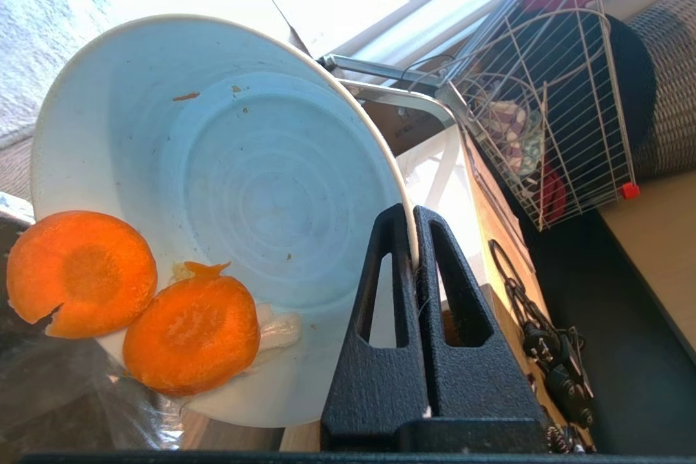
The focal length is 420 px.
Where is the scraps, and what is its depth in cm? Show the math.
Position in the image: (137, 302)
Edge pixels: (81, 211), (81, 338)
Size in the image = 338 - 211 = 127 px
Actual size: about 4.2 cm
Depth = focal length * actual size / size in the image = 420 * 4.2 / 127 = 13.9 cm
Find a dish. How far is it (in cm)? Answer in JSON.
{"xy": [245, 193], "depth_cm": 16.3}
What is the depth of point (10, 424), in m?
0.221
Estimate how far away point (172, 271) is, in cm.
16.1
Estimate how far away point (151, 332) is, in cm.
14.3
